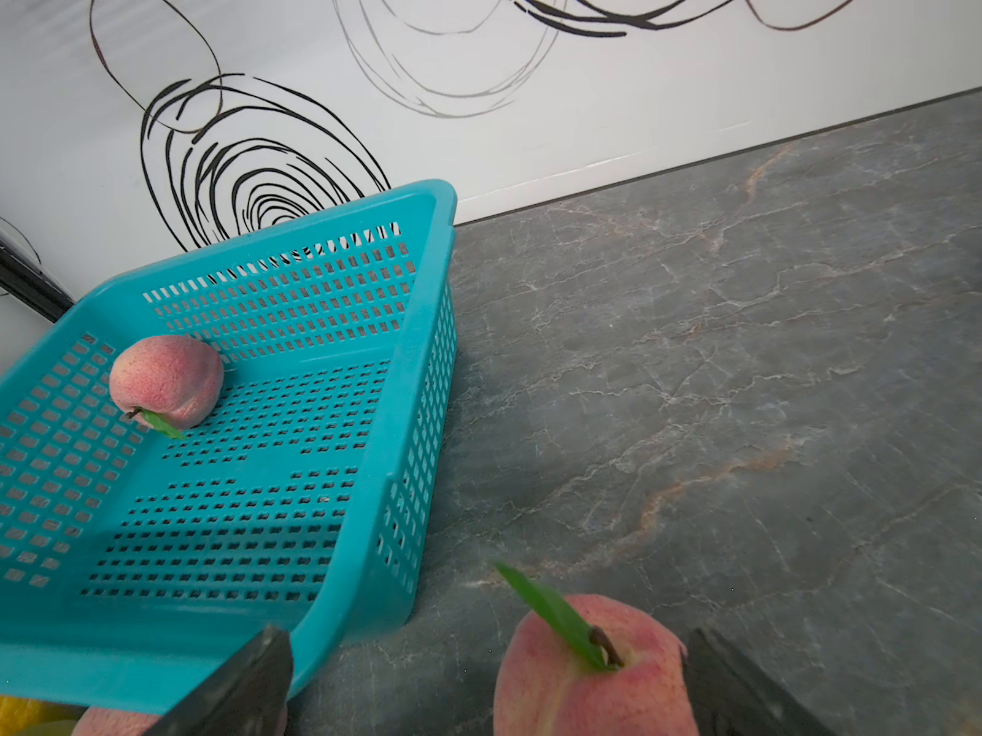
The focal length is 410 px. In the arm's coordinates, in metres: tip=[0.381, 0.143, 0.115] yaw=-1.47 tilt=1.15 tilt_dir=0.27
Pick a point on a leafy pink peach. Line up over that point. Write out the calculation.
Leafy pink peach: at (590, 675)
Spot straight below the gripper: (540, 629)
Offset right in the picture ≈ 0.013 m
Offset up in the picture ≈ -0.011 m
Picture right, in the arm's axes = (cos(yaw), sin(yaw)) = (cos(-1.47), sin(-1.47)) = (0.101, -0.995)
Picture up, in the arm's axes = (-sin(yaw), cos(yaw)) = (0.995, 0.101)
Move = offset right * picture right + offset up * picture up = 0.013 * (0.101, -0.995) + (-0.011) * (0.995, 0.101) = (-0.010, -0.014) m
Target = tip + move = (0.381, 0.143) + (-0.010, -0.014) = (0.371, 0.129) m
Distance to move = sqrt((-0.010)^2 + (-0.014)^2) = 0.017 m
Lined up already (within 0.02 m)? 0.017 < 0.02, so yes
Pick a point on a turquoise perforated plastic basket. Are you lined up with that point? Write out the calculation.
Turquoise perforated plastic basket: at (102, 663)
Spot straight below the gripper: (540, 629)
Offset right in the picture ≈ -0.131 m
Offset up in the picture ≈ -0.010 m
Picture right, in the arm's axes = (cos(yaw), sin(yaw)) = (cos(-1.47), sin(-1.47)) = (0.101, -0.995)
Picture up, in the arm's axes = (-sin(yaw), cos(yaw)) = (0.995, 0.101)
Move = offset right * picture right + offset up * picture up = -0.131 * (0.101, -0.995) + (-0.010) * (0.995, 0.101) = (-0.023, 0.129) m
Target = tip + move = (0.381, 0.143) + (-0.023, 0.129) = (0.358, 0.272) m
Distance to move = sqrt((-0.023)^2 + 0.129^2) = 0.131 m
Lined up (within 0.02 m)? 0.131 >= 0.02, so no
